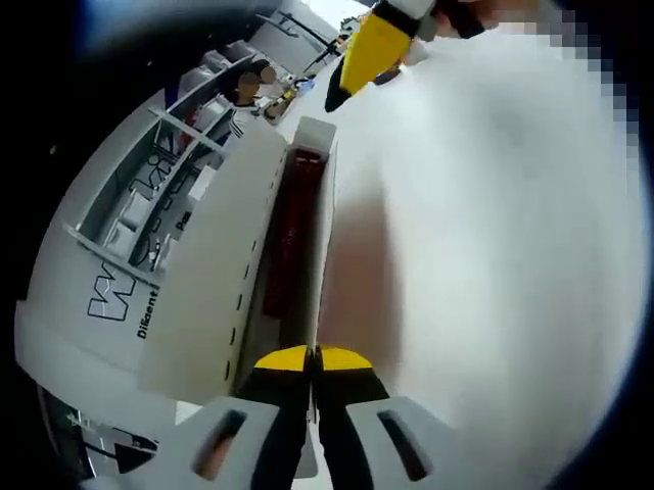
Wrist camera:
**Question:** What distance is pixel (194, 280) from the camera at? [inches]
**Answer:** 4.4 inches

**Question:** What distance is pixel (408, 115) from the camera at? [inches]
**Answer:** 10.4 inches

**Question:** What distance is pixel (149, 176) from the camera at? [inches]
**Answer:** 73.1 inches

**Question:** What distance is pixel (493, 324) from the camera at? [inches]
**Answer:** 4.0 inches

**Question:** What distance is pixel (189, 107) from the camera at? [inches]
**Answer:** 84.6 inches

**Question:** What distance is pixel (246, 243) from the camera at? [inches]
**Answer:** 5.9 inches

